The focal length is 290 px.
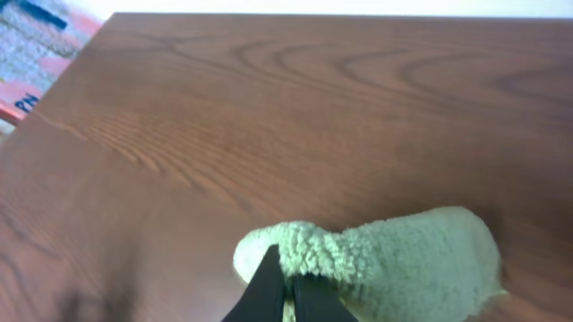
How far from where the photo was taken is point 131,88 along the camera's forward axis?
22.99 inches

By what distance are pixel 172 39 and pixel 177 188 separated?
366 millimetres

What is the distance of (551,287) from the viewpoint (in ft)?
0.774

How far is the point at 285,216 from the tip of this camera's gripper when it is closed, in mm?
250

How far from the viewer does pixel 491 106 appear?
31.9cm

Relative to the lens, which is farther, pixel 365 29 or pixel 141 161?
pixel 141 161

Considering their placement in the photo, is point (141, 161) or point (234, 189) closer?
point (234, 189)

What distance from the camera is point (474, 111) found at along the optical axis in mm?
324

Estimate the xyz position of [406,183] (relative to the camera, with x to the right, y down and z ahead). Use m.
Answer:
(0.133, 0.026, 0.313)

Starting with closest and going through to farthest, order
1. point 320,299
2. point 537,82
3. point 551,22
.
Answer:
1. point 320,299
2. point 537,82
3. point 551,22

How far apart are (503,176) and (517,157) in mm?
25

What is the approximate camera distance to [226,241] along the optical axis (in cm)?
35.4

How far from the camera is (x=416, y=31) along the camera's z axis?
40.3 centimetres

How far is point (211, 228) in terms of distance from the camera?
370 millimetres

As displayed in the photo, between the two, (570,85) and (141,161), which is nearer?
(570,85)

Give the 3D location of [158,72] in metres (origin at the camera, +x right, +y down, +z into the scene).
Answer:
(-0.248, -0.173, 0.575)

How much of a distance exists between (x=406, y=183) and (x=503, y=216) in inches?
3.54

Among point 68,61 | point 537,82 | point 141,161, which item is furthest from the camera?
point 68,61

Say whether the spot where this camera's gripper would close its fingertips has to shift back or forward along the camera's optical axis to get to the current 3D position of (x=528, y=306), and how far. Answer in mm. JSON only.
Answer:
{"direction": "forward", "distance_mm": 140}

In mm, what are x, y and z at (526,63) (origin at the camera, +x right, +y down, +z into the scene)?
(277, -110, 328)

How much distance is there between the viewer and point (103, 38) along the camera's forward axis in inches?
28.90

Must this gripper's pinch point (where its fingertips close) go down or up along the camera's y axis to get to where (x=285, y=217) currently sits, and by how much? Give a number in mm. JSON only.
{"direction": "down", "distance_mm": 33}

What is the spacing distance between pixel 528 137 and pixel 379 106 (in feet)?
0.510

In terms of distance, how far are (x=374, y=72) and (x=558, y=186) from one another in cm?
23.3

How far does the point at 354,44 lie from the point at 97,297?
1.654 ft

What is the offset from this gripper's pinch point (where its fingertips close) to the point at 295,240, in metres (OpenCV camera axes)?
(0.003, -0.012, -0.010)

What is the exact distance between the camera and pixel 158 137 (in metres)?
0.485
